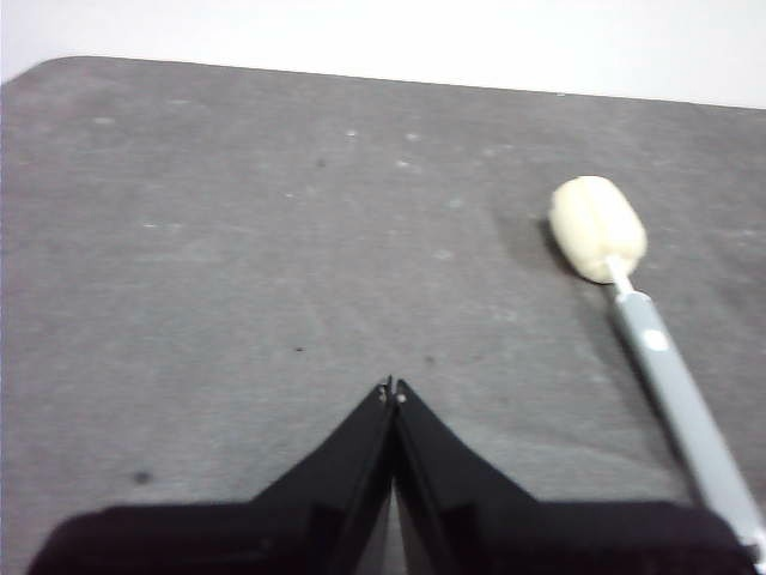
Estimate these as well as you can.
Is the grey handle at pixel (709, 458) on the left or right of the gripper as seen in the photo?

right

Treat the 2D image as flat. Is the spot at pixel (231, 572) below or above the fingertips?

below

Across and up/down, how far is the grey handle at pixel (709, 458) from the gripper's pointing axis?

144 mm right, then 87 mm down

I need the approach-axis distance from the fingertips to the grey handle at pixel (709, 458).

90 mm

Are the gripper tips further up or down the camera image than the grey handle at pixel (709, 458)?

up

